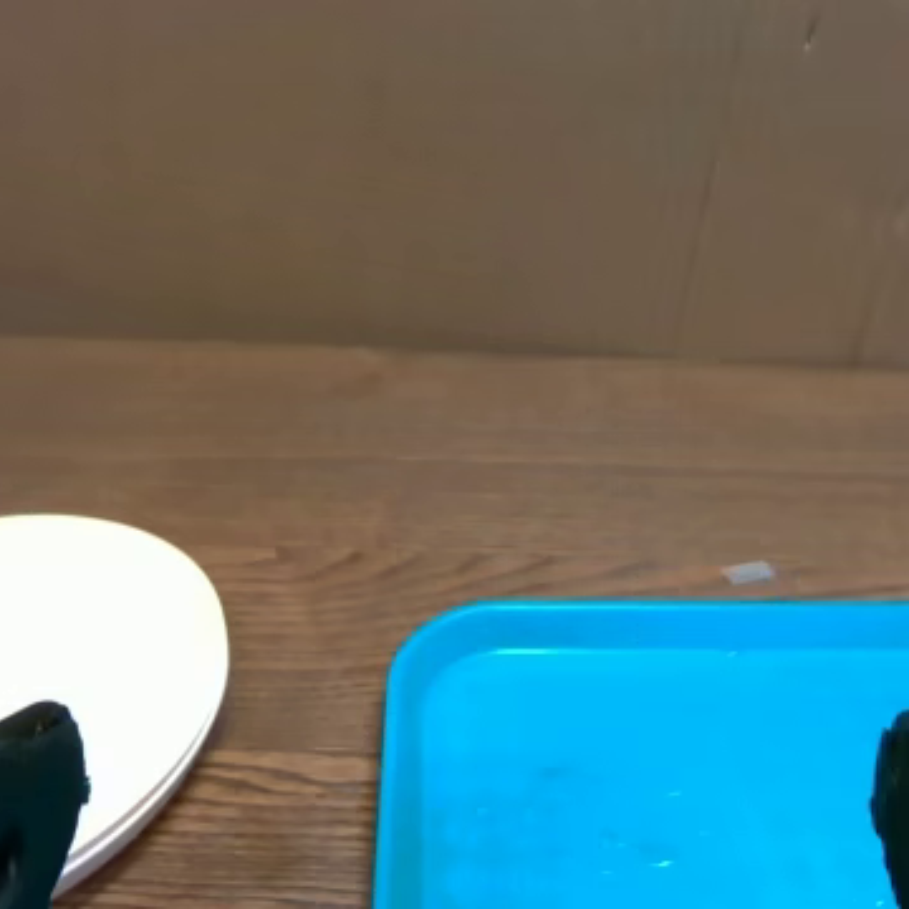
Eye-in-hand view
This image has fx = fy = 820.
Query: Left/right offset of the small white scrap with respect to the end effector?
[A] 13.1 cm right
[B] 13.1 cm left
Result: [A] 13.1 cm right
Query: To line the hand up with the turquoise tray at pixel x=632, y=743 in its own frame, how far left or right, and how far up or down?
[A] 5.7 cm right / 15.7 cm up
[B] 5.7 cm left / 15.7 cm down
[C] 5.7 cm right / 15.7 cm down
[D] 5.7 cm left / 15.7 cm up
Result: [C] 5.7 cm right / 15.7 cm down
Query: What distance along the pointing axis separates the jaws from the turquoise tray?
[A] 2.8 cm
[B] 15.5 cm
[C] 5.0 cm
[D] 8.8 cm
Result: [B] 15.5 cm
